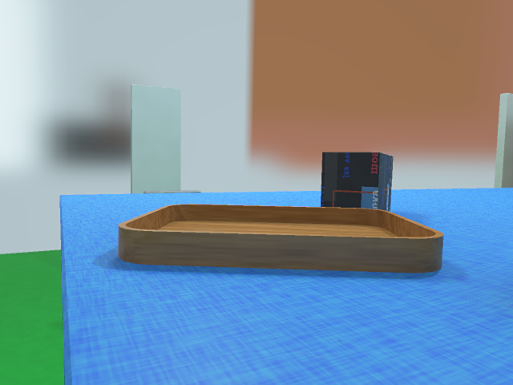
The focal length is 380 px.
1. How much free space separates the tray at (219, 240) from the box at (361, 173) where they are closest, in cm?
4.2
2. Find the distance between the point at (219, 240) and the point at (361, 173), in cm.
26.0
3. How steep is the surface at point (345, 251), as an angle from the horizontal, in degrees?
90
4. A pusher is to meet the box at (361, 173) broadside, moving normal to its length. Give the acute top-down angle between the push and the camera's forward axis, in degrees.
65
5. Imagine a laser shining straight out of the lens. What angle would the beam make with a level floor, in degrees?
4
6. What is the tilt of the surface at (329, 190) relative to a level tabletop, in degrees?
90
